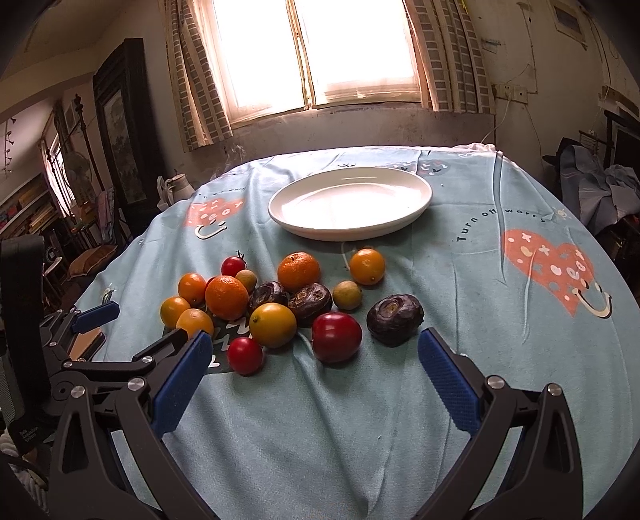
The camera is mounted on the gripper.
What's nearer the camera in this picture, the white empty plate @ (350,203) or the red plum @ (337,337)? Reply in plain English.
the red plum
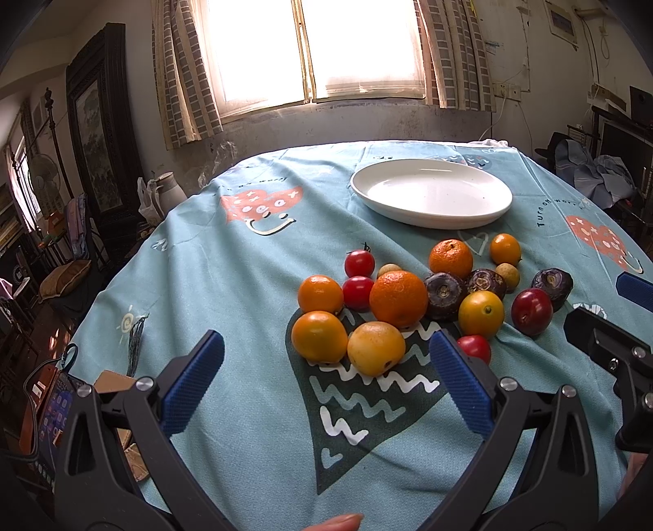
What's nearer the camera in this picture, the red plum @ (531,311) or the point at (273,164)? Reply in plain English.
the red plum @ (531,311)
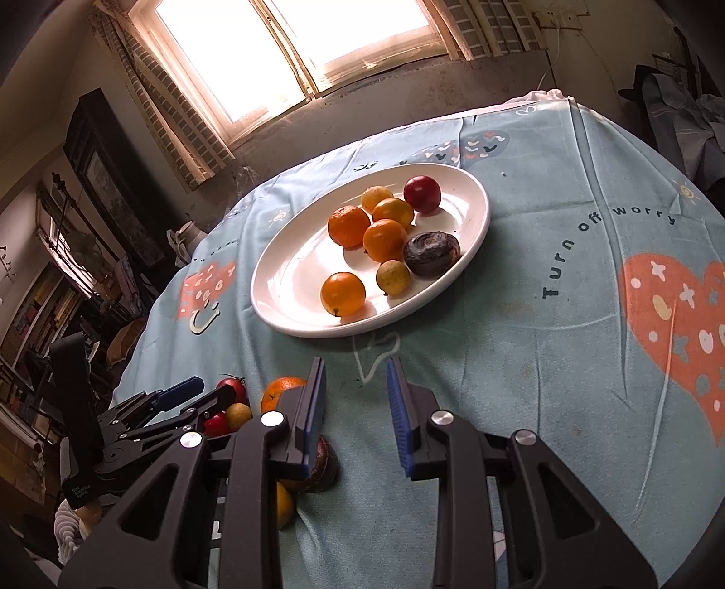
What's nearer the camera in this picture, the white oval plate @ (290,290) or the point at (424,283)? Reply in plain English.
the point at (424,283)
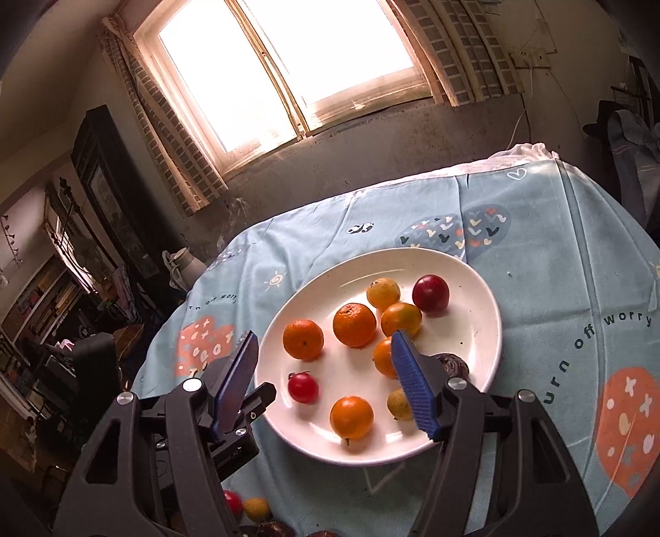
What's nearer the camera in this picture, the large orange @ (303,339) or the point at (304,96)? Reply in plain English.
the large orange @ (303,339)
